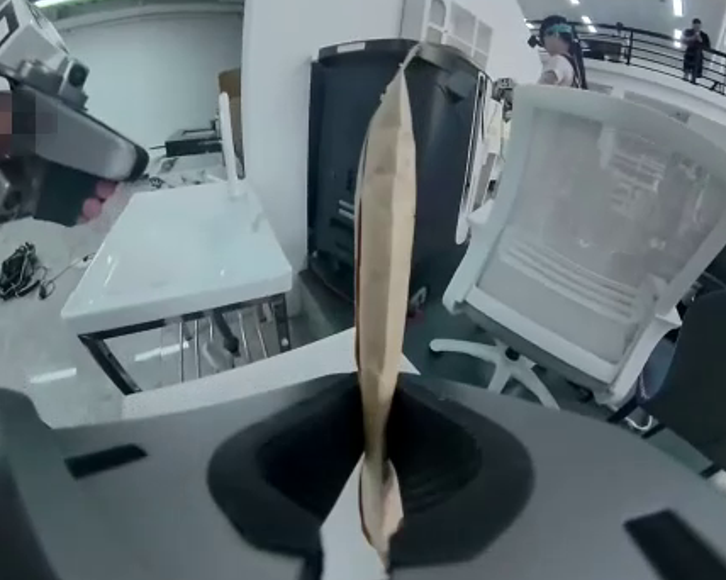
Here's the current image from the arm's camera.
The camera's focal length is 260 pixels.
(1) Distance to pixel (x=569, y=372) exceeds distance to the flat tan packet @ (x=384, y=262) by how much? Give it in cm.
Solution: 37.2 cm behind.
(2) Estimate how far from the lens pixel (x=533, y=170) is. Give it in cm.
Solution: About 37.7 cm.
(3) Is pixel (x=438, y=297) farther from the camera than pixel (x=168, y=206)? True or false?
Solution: True.
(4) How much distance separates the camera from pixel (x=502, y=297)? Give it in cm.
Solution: 53.2 cm from the camera.
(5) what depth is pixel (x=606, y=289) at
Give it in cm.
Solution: It's roughly 39.1 cm from the lens.
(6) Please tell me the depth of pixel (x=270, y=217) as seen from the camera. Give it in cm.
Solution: Its depth is about 104.9 cm.
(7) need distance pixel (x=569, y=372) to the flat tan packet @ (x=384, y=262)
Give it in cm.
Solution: That's roughly 59.7 cm.
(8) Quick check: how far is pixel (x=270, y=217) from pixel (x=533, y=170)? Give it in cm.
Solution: roughly 98.9 cm
